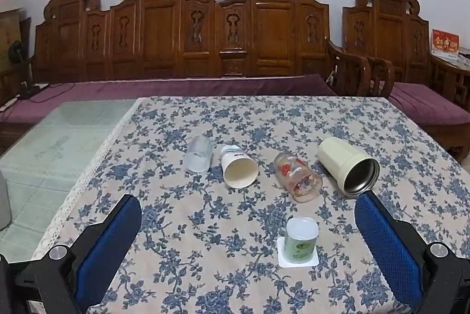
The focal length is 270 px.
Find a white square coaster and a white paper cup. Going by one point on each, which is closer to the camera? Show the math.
White square coaster: at (284, 262), depth ≈ 36.7 cm
White paper cup: at (240, 170), depth ≈ 52.5 cm
Depths: 36.7 < 52.5
Closer: white square coaster
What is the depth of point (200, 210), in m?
0.468
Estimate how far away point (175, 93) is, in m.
1.340
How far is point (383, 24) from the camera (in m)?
1.539
